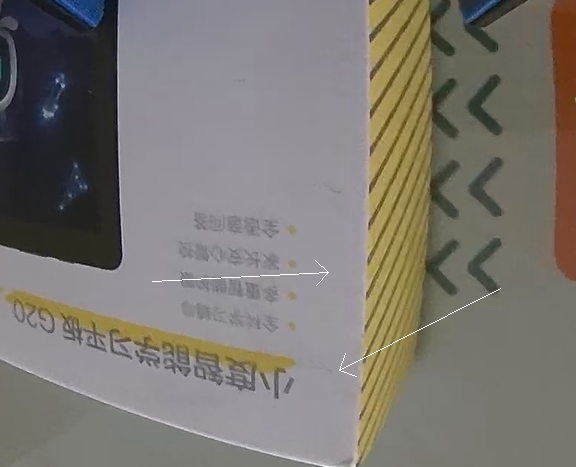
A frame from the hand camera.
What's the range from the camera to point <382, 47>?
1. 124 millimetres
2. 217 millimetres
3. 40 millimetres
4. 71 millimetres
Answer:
1.
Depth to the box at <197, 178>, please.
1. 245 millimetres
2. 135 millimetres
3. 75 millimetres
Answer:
2.
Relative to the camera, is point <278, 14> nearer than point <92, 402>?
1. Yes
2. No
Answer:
1.
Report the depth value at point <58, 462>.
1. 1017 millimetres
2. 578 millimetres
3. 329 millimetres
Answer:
3.
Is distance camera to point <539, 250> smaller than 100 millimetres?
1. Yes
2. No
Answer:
2.
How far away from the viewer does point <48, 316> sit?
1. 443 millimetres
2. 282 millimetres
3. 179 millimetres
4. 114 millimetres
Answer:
3.
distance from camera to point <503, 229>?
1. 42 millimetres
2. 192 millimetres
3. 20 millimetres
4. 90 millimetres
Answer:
2.
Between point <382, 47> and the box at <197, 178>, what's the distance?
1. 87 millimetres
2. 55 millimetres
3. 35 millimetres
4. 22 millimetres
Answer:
2.
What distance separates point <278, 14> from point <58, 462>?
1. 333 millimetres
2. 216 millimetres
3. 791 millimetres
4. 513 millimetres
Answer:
1.
